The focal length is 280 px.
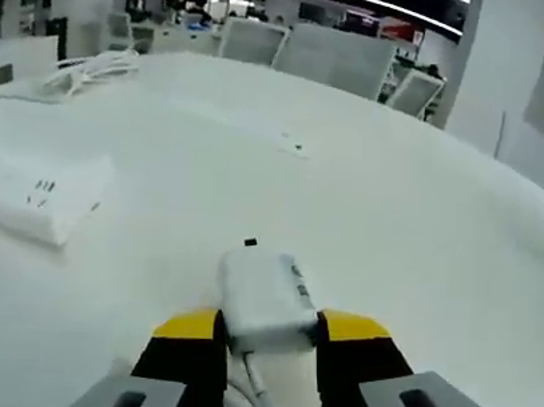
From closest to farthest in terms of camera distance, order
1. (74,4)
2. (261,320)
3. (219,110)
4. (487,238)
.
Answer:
(261,320), (487,238), (219,110), (74,4)

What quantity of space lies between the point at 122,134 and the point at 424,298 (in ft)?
1.144

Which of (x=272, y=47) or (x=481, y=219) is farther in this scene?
(x=272, y=47)

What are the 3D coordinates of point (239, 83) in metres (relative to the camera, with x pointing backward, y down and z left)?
(-0.618, -0.281, 0.076)

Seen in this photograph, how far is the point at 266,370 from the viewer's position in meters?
0.125

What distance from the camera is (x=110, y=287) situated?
142mm

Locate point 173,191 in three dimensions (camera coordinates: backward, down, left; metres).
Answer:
(-0.228, -0.010, 0.083)

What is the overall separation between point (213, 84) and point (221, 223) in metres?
0.444

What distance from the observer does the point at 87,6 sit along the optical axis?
8.847 feet

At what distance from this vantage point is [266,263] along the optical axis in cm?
13.1

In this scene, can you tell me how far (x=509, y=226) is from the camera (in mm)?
335

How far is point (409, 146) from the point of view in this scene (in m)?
0.515

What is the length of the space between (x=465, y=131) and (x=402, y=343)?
95.84 inches

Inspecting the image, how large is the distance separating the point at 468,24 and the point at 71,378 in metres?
2.899

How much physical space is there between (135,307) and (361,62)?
3.238 feet

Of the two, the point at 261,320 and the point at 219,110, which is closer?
the point at 261,320

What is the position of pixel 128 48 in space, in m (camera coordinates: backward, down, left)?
(-2.383, -1.619, 1.520)

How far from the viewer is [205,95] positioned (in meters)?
0.479

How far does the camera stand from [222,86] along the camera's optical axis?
565 mm

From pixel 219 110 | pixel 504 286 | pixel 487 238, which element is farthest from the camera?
pixel 219 110

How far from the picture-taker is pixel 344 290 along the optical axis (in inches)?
7.19

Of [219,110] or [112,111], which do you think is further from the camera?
[219,110]

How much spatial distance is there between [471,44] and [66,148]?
8.429ft
